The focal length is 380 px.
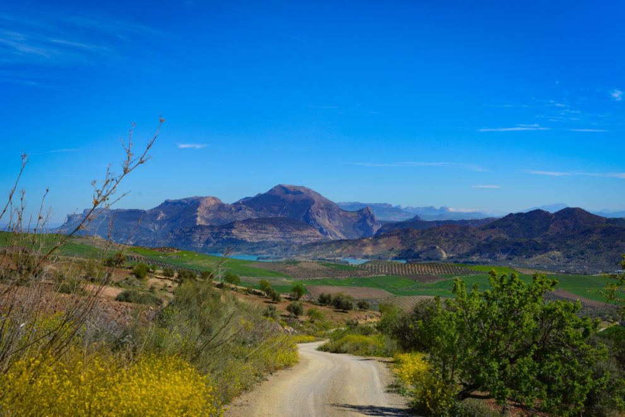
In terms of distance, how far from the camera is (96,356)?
23.8ft

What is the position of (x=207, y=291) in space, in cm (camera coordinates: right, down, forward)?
(-418, 328, 1523)

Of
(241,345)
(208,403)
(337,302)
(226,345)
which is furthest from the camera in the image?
(337,302)

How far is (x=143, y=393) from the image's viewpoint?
5.68 metres

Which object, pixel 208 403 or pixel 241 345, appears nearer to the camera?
pixel 208 403

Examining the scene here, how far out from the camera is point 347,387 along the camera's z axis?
491 inches

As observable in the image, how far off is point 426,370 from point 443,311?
2.55 metres

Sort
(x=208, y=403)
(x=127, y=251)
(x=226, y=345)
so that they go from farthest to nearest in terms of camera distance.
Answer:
(x=226, y=345)
(x=208, y=403)
(x=127, y=251)

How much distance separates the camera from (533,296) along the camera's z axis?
904 cm

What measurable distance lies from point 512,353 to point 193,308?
960 cm

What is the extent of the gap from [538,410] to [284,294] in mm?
58039

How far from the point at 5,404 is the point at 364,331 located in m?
30.5

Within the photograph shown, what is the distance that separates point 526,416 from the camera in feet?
36.6

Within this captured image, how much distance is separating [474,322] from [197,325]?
22.6ft

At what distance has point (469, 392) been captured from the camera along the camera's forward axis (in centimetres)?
993

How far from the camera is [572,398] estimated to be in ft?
26.5

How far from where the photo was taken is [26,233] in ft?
12.4

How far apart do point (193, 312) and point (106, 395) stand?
7.64 metres

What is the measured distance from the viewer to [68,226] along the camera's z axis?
12.5 feet

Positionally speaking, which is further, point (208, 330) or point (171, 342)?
point (208, 330)

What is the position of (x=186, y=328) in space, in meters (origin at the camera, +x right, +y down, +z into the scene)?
(-3.35, 3.18, 10.19)

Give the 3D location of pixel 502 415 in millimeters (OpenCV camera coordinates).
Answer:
(4668, 5087, 9430)

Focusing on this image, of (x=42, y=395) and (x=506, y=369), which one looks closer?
(x=42, y=395)
